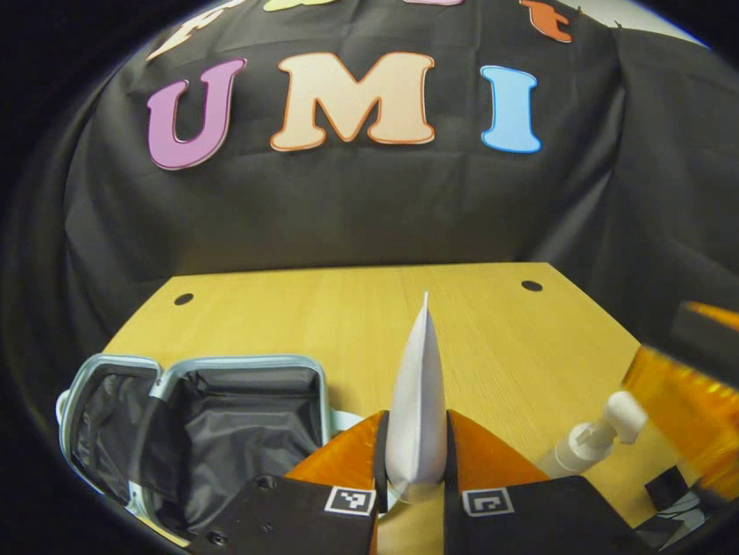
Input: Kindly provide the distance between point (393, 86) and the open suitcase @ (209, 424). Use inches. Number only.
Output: 28.8
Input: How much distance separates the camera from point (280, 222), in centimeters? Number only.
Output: 63.9
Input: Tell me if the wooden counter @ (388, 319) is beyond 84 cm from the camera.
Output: nope
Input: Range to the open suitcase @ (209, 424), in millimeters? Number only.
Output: 272
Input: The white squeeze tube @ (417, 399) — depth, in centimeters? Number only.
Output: 9.9
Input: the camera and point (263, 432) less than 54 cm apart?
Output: yep
